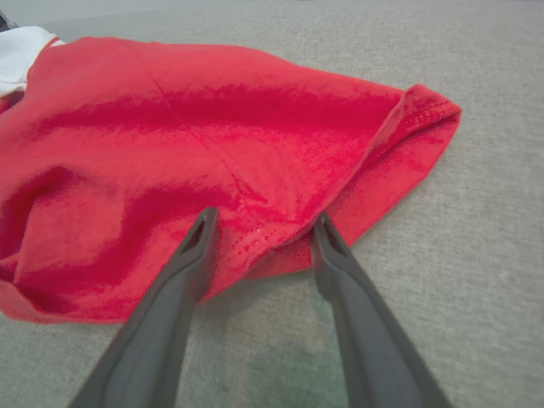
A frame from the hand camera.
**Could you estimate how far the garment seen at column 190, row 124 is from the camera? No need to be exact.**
5 inches

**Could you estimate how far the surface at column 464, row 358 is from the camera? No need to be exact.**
4 inches

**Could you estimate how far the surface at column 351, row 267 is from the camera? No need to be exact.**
3 inches

